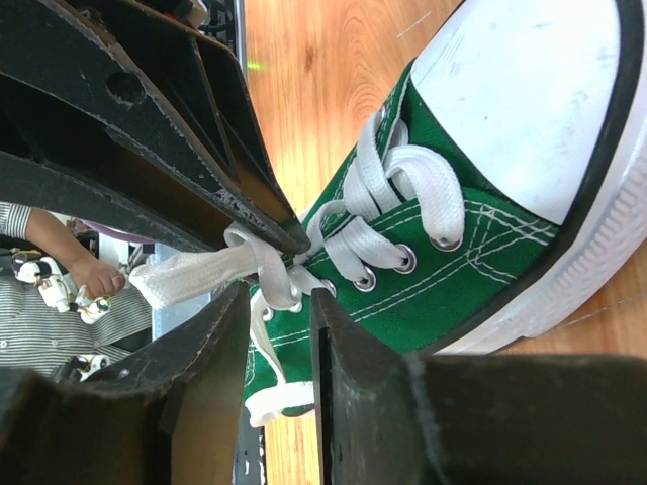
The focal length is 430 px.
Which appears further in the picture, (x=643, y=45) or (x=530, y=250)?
(x=530, y=250)

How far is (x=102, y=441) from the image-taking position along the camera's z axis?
4.7 centimetres

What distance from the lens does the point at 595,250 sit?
0.353 feet

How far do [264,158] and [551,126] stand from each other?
8.9cm

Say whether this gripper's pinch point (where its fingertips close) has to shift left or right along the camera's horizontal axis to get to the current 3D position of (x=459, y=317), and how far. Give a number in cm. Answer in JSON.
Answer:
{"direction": "right", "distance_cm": 5.8}

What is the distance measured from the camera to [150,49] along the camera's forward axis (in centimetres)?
12.3

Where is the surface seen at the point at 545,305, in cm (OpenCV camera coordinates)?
(6.1, 1.7, 12.2)

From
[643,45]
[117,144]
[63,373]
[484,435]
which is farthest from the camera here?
[63,373]

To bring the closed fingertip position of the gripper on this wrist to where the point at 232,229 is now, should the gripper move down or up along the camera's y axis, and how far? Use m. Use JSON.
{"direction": "up", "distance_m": 0.021}

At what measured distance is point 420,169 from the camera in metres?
0.122

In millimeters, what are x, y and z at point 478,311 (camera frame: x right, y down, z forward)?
(46, 21, 132)

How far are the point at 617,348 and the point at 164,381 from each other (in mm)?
121

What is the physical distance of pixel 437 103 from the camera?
12.6 centimetres

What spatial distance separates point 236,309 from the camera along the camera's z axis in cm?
12.5

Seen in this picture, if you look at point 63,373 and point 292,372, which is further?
point 63,373

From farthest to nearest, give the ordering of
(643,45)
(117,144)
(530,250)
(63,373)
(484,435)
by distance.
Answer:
(63,373) → (117,144) → (530,250) → (643,45) → (484,435)

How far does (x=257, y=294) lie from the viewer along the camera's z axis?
16.6 cm

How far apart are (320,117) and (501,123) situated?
0.575 ft

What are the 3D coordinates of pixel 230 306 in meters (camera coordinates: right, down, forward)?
(-0.026, 0.018, 0.121)

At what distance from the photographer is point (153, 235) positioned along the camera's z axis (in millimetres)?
138

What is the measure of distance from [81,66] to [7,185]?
0.044m

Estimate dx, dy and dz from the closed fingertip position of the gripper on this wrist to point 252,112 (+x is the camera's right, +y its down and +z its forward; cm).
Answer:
(-1.1, -6.5, 1.0)

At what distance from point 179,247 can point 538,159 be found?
0.356 feet

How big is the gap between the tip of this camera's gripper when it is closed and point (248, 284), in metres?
0.011

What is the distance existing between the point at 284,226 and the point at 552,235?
0.254 feet

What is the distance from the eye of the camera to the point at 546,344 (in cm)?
14.3

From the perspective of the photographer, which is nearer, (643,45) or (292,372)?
(643,45)
